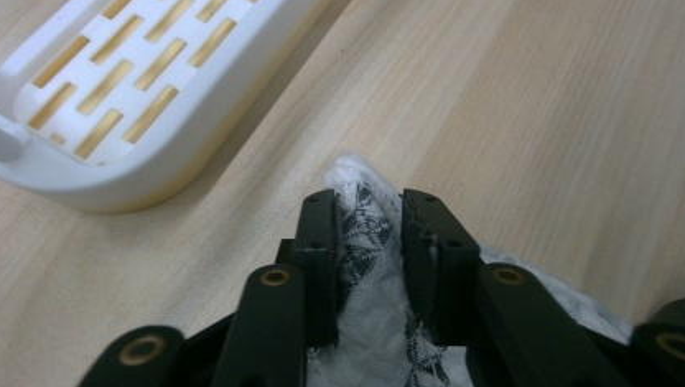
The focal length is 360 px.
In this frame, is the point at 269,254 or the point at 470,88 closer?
the point at 269,254

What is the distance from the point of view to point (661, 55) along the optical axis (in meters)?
0.14

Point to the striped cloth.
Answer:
[366, 244]

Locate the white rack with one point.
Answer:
[116, 173]

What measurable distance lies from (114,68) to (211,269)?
7.0cm

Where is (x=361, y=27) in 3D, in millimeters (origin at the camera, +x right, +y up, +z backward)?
(7, 64, -137)

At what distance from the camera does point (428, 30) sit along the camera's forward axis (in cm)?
13.8

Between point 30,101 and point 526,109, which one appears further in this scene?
point 526,109

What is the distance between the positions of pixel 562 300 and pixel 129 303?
0.392ft

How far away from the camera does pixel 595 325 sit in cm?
8.9

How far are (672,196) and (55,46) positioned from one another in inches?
8.26

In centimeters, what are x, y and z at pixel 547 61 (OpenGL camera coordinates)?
(7.9, 5.1, -13.7)

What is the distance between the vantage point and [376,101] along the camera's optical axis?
0.420 feet

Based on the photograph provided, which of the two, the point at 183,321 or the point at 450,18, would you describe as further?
the point at 450,18

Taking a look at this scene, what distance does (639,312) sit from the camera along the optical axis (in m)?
0.11

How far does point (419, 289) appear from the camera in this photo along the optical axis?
0.08 meters

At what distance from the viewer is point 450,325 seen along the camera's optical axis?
74mm

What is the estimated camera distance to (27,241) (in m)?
0.11

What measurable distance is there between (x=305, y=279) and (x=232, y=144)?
66mm
